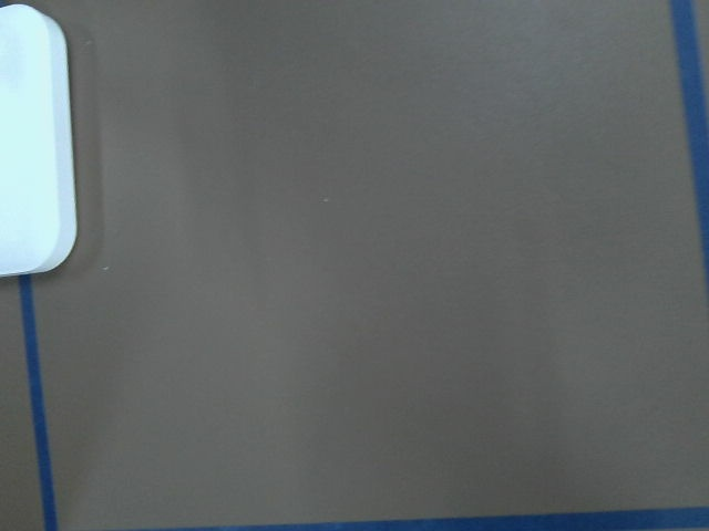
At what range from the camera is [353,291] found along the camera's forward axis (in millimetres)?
285

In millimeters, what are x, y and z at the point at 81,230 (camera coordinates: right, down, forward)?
(-175, -21, 328)

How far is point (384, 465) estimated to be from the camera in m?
0.280

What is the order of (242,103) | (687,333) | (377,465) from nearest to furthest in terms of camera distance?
(687,333)
(377,465)
(242,103)

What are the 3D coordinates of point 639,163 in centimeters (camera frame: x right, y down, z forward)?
(14.1, -5.0, 25.2)

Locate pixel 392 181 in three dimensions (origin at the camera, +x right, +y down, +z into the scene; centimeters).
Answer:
(2.1, -4.5, 28.1)

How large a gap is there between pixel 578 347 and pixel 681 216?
81 mm

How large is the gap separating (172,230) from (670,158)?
0.275m

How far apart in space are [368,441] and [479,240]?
0.126 metres

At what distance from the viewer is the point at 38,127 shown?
1.071 feet

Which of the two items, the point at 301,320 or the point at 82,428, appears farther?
the point at 82,428

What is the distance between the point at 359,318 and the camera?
28.4 cm

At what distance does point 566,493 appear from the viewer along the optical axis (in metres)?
0.258

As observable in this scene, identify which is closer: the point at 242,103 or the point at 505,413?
the point at 505,413

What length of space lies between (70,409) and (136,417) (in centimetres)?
4.9

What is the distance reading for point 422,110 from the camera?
0.909 feet

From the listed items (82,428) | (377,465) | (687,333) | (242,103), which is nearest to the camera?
(687,333)

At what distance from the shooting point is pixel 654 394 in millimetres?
249

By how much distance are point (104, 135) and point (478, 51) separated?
0.763ft

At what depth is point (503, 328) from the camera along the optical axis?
0.873 feet

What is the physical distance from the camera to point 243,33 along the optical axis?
0.993 feet

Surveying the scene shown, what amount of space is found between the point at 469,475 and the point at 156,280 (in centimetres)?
21.3

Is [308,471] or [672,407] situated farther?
[308,471]
